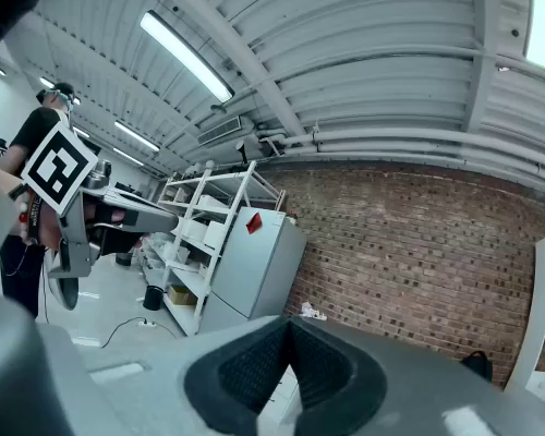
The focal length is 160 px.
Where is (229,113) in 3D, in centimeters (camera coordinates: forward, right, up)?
(230.5, -66.4, 157.5)

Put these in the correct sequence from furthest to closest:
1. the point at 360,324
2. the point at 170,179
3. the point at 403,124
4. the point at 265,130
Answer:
the point at 170,179, the point at 265,130, the point at 403,124, the point at 360,324

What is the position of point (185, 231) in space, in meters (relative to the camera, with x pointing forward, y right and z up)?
(1.905, -1.050, -0.151)

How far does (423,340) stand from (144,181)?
25.652ft

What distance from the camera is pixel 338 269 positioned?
1.432 meters

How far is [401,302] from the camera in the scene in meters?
1.020

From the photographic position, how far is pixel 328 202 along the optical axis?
1767 mm

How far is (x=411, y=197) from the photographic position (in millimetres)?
1278

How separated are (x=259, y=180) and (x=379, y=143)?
133.5 centimetres

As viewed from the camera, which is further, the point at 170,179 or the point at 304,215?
the point at 170,179

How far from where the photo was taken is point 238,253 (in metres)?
1.372

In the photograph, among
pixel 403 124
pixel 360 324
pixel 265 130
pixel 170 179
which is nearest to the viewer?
pixel 360 324

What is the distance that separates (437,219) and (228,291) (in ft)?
6.378

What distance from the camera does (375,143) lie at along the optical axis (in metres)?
1.407

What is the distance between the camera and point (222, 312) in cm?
123.6

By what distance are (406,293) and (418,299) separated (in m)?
0.112

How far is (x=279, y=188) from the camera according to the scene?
2272 millimetres

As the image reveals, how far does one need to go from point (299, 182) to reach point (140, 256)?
117.84 inches

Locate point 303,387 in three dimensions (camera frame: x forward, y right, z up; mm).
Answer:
(69, 16, -100)

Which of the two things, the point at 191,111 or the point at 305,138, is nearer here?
the point at 305,138

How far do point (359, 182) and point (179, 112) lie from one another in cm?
312.4

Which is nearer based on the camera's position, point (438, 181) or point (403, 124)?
point (438, 181)

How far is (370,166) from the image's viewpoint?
1.645 meters
